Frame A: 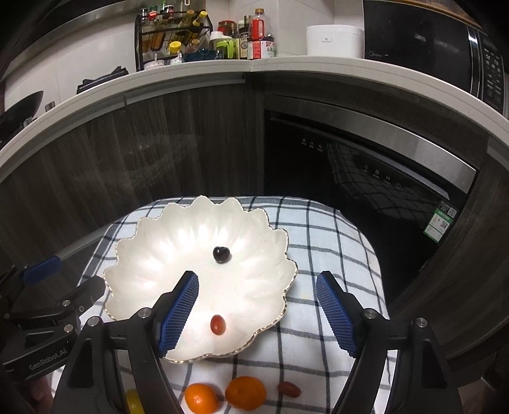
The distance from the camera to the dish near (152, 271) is 300 millimetres.
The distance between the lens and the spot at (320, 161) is 484 millimetres.
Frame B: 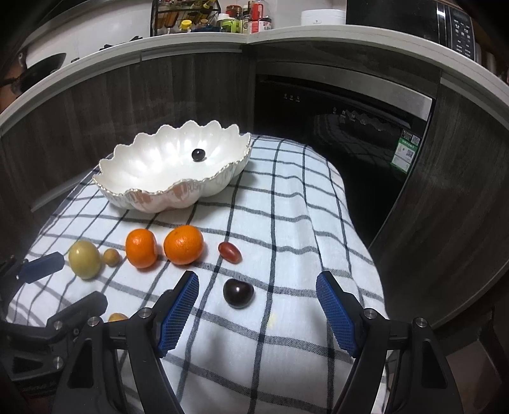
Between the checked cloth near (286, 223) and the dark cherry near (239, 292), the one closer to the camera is the dark cherry.
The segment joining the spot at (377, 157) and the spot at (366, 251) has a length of 264 millimetres.
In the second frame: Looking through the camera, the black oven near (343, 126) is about 414 millimetres away.
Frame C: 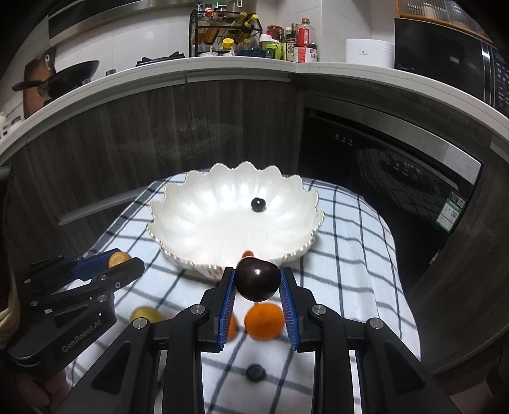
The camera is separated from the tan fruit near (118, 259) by 139 millimetres.
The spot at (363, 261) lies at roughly 280 millimetres from the camera.
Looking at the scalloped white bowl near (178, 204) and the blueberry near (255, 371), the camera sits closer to the blueberry.
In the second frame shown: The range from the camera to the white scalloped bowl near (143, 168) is 352 millimetres.
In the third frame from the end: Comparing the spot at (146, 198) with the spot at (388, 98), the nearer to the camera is the spot at (388, 98).
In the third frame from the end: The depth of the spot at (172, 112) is 437 millimetres.
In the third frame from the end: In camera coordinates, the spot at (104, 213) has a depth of 452 millimetres.
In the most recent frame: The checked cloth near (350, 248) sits 312 millimetres from the camera.
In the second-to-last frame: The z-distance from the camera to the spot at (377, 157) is 370 millimetres.
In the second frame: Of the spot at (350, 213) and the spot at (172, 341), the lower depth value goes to the spot at (172, 341).
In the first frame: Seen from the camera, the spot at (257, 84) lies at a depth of 521 millimetres.
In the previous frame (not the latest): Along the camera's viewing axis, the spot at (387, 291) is 452 millimetres out.
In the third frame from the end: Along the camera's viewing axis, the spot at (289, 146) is 547 millimetres out.
